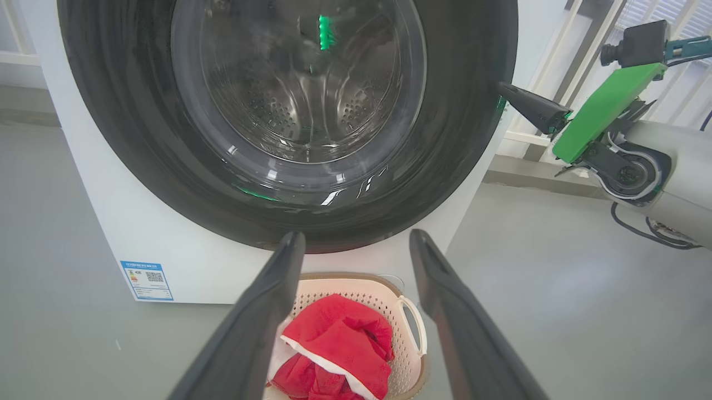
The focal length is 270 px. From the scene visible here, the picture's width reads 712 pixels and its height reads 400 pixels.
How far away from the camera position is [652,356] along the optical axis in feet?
2.030

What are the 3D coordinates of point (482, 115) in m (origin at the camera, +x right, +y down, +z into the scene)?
(0.150, -0.094, 0.320)

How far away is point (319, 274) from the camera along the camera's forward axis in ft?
1.610

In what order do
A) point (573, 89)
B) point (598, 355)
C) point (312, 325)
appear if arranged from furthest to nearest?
1. point (573, 89)
2. point (598, 355)
3. point (312, 325)

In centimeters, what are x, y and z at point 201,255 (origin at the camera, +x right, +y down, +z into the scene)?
(-25.8, 10.2, 45.0)

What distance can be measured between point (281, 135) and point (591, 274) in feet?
3.400

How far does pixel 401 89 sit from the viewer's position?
1.121ft

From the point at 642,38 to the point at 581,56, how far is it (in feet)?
4.723

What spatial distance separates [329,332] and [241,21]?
0.422m

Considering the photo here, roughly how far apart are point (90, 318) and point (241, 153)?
17.57 inches

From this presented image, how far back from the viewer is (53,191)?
0.719 meters

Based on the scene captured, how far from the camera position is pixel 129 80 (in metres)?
0.277

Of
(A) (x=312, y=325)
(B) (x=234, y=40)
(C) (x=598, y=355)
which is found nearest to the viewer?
(B) (x=234, y=40)

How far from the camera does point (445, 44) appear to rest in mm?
284

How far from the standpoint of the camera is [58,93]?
0.945 feet

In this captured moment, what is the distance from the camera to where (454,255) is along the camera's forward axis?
0.812m

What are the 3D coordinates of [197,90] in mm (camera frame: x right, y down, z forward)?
(-194, -129, 328)

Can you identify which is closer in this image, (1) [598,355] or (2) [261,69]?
(2) [261,69]

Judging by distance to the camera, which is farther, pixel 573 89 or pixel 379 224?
pixel 573 89

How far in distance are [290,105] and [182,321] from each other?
456mm

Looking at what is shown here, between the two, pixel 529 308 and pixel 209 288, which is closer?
pixel 209 288

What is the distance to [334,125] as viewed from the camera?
392mm

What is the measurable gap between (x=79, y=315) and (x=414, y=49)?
720 millimetres
